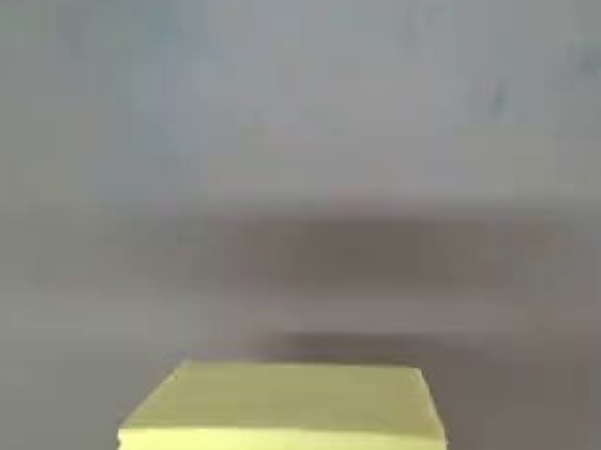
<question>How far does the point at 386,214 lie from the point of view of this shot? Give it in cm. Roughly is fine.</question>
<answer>26cm</answer>
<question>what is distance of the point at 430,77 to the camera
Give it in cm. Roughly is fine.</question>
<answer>26cm</answer>
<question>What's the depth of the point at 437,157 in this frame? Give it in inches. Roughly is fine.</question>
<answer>10in</answer>
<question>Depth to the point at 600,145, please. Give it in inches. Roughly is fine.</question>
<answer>10in</answer>
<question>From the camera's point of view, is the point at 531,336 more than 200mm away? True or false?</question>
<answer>true</answer>
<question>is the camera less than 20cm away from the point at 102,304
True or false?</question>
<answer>false</answer>
